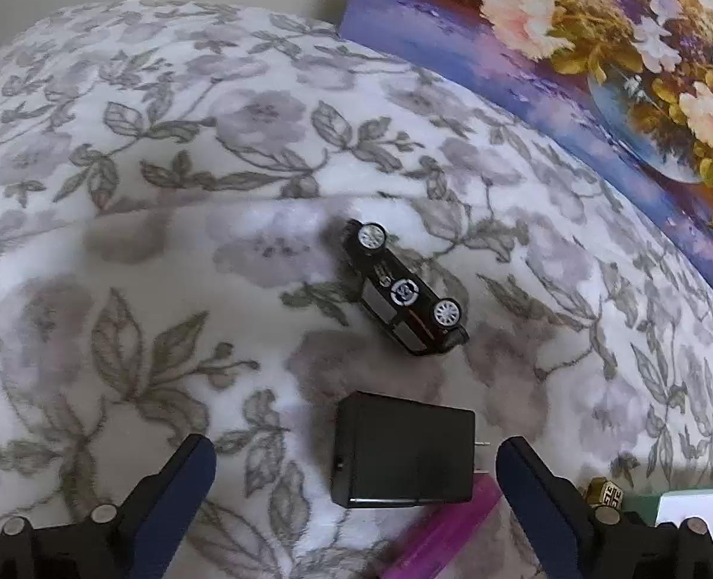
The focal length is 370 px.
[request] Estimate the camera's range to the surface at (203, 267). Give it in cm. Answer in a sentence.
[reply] Measured from the camera, the surface at (203, 267) is 15.9 centimetres away.
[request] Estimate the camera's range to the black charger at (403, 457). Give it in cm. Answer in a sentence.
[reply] Measured from the camera, the black charger at (403, 457) is 11.6 centimetres away.
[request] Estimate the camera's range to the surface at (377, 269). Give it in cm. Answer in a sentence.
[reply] Measured from the camera, the surface at (377, 269) is 14.9 centimetres away.
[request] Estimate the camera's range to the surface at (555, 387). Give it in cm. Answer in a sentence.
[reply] Measured from the camera, the surface at (555, 387) is 17.5 centimetres away.
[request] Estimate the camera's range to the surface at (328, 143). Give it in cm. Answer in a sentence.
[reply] Measured from the camera, the surface at (328, 143) is 21.5 centimetres away.
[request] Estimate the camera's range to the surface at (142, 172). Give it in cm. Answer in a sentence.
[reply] Measured from the camera, the surface at (142, 172) is 17.6 centimetres away.
